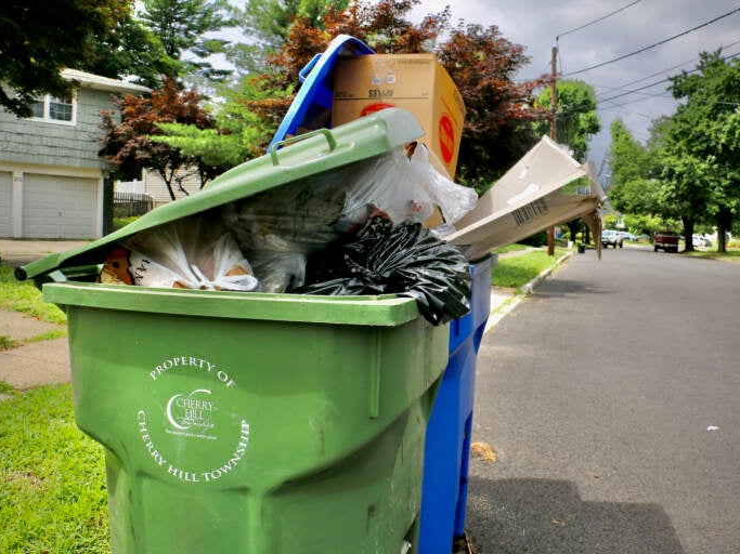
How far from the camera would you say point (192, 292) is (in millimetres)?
1631

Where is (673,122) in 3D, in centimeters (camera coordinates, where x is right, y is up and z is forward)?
(1968, 1002, 4183)

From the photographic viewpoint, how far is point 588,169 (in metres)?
3.00

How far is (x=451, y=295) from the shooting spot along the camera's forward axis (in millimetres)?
1781

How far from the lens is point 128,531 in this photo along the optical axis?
5.88ft

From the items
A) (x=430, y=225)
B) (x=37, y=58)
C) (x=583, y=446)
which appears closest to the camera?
(x=430, y=225)

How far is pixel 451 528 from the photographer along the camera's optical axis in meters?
2.70

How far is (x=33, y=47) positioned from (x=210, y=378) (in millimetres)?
10669

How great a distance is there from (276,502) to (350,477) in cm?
20

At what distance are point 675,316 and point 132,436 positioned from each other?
11043 millimetres

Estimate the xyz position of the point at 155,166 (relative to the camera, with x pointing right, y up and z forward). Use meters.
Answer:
(-6.71, 3.47, 19.89)

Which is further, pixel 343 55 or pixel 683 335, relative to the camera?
pixel 683 335

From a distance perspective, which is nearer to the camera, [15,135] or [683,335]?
[683,335]

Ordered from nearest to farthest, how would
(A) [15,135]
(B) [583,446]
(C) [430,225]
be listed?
(C) [430,225] → (B) [583,446] → (A) [15,135]

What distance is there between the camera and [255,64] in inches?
950

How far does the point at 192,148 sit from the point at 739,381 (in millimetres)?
12537

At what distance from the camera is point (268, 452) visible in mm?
1607

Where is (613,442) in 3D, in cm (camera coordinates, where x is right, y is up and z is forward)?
(178, -121, 470)

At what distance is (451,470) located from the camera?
267 cm

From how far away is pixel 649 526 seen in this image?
3.43m

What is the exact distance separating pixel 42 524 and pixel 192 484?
5.61ft

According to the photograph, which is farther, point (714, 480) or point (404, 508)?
point (714, 480)

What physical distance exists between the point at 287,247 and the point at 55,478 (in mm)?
2126
